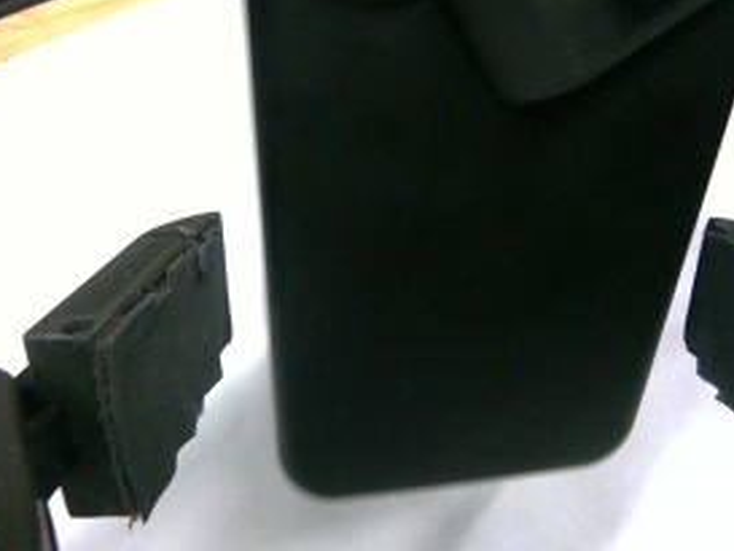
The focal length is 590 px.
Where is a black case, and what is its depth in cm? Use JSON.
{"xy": [498, 63], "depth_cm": 7.7}
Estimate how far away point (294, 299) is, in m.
0.094
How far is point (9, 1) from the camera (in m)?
1.655
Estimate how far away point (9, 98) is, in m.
0.317
